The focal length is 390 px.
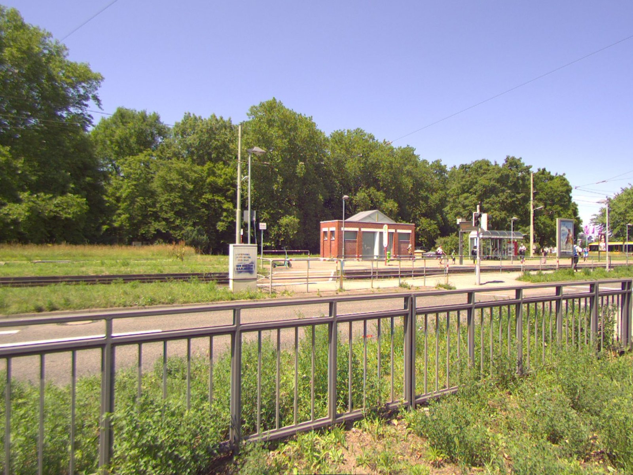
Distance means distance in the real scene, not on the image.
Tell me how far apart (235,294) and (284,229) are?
44.3 metres

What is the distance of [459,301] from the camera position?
10777 millimetres

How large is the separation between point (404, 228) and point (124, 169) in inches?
1693

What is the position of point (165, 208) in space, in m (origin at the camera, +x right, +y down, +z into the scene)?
(-18.01, -3.34, 47.56)

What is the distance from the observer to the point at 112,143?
2882 inches

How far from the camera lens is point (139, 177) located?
56.8 m

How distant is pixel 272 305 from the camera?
394 inches

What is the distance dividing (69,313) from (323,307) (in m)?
5.75

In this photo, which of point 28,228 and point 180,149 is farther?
point 180,149

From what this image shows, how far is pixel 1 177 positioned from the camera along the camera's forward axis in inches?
1404

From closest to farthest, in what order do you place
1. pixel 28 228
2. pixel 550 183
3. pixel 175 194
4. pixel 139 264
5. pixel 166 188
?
pixel 139 264 → pixel 28 228 → pixel 175 194 → pixel 166 188 → pixel 550 183

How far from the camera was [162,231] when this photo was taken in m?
49.0

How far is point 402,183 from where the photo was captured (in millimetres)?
73379

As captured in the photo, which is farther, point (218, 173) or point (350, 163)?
point (350, 163)

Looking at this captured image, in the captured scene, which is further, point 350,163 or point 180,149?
point 350,163

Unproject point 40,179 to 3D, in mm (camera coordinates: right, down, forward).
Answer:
(-27169, -5466, 39625)

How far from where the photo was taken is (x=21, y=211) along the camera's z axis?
111 ft

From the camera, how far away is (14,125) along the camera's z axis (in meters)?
38.2

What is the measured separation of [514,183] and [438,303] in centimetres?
5946

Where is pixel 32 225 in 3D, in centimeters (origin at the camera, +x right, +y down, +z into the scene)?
(-2553, -99, 3618)

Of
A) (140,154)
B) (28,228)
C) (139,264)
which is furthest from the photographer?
(140,154)

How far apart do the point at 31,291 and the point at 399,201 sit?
238 ft

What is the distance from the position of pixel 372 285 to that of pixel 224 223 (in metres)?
42.1
